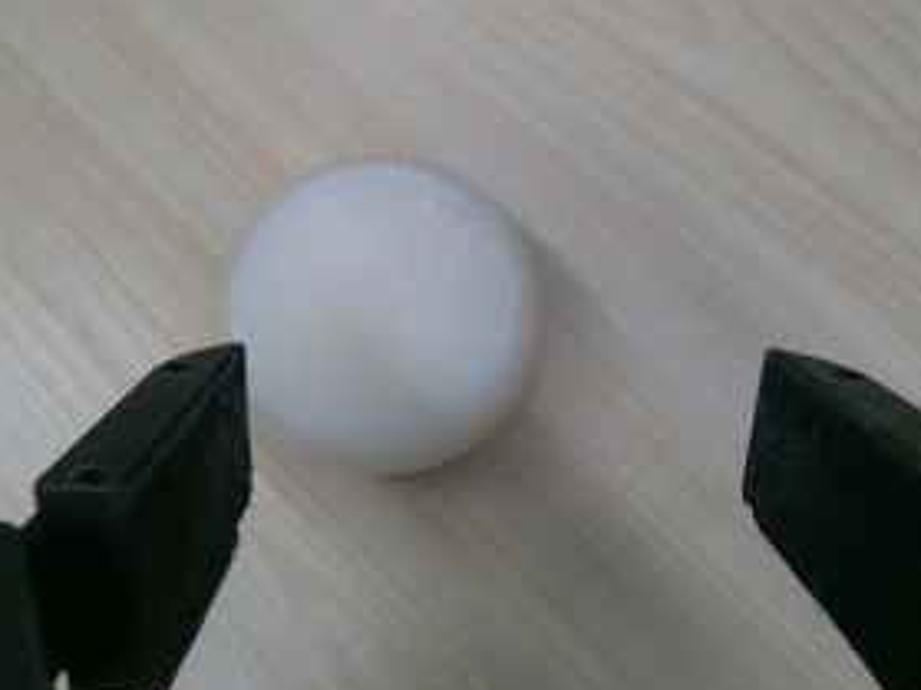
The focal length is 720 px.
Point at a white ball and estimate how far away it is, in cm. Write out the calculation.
Location: (384, 278)
Endpoints: (382, 160), (382, 473)
Span in pixels = 473 − 160 = 313 px
Real span ≈ 6.3 cm
Distance = focal length × real span / span in pixels = 720 × 6.3 / 313 = 14.5 cm
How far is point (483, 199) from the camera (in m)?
0.146
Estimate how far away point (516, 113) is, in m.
0.186
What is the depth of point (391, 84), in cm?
18.9
